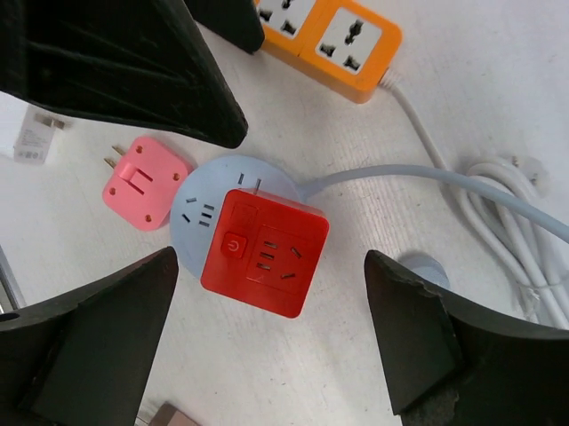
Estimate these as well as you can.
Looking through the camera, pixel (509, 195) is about 22 centimeters away.
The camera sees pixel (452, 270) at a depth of 26 centimeters.
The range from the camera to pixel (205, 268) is 19 centimeters.
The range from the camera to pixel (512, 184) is 23 centimeters.
